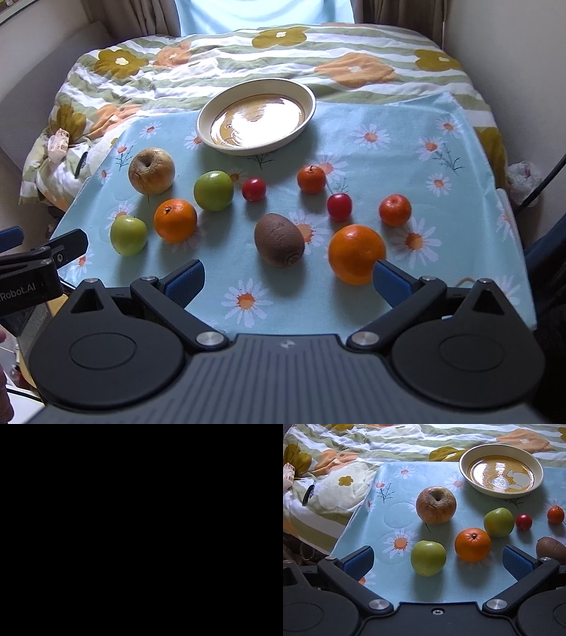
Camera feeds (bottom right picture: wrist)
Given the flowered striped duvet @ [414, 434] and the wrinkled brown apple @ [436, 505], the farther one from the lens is the flowered striped duvet.
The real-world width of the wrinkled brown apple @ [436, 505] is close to 7 cm.
